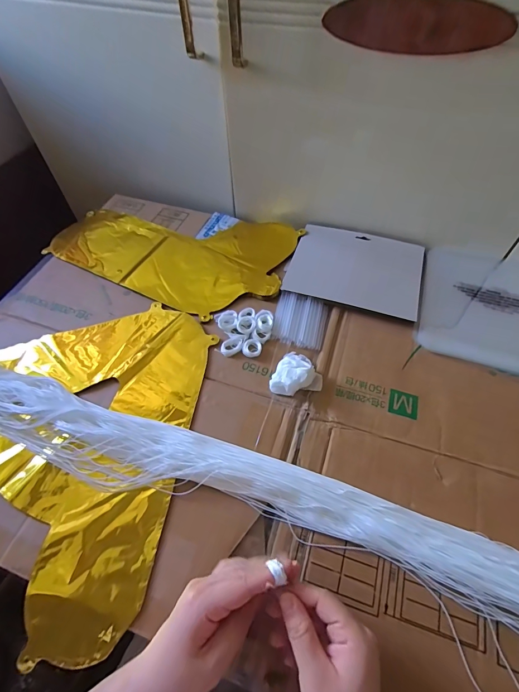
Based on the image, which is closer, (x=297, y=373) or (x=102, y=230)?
(x=297, y=373)

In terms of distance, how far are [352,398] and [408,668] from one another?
0.246 m

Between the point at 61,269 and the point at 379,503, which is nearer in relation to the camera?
the point at 379,503

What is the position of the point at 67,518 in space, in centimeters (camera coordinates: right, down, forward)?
(-19.7, 17.7, 35.0)

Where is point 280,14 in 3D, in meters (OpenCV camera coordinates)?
(0.026, -0.403, 0.414)

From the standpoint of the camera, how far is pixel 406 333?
476mm

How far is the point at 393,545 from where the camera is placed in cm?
32.6

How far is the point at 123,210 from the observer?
2.147 feet

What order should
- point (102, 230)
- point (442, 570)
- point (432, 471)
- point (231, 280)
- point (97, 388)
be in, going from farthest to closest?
point (102, 230)
point (231, 280)
point (97, 388)
point (432, 471)
point (442, 570)

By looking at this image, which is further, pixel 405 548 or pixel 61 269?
pixel 61 269

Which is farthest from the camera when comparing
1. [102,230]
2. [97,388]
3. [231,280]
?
[102,230]

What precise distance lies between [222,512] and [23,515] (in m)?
0.207

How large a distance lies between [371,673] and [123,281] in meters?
0.535

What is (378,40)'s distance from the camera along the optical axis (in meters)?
0.387

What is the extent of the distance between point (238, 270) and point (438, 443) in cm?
36.4

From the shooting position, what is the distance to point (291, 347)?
46.3cm

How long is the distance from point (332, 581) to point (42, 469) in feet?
1.061

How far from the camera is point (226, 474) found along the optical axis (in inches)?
13.92

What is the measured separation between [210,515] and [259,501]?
51 mm

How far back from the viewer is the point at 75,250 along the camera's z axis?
1.931 ft

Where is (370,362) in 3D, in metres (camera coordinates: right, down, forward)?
(0.147, 0.022, 0.451)

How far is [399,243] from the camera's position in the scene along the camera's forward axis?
1.855 ft

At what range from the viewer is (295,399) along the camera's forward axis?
1.379 ft
